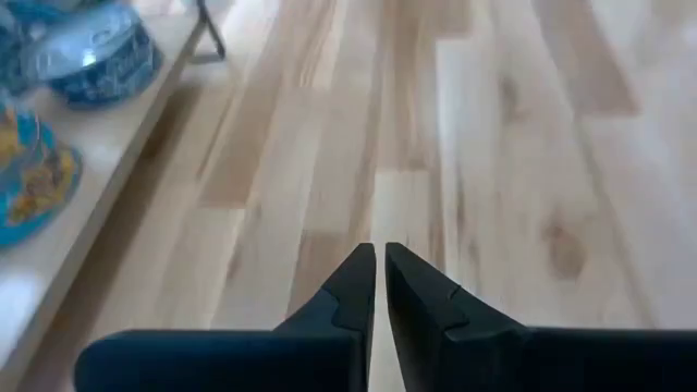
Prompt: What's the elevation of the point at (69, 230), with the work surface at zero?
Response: It's 44 mm up.

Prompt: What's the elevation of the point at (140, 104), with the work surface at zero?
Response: It's 44 mm up.

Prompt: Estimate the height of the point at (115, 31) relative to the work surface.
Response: Its height is 77 mm.

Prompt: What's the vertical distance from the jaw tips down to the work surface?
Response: The drop is 93 mm.

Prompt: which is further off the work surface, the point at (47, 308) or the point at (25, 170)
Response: It's the point at (25, 170).

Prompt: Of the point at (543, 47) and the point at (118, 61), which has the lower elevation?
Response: It's the point at (543, 47).

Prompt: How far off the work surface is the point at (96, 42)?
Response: It's 77 mm up.

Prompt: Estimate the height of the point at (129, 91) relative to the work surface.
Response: Its height is 49 mm.

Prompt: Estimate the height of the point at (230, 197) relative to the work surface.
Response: Its height is 0 mm.

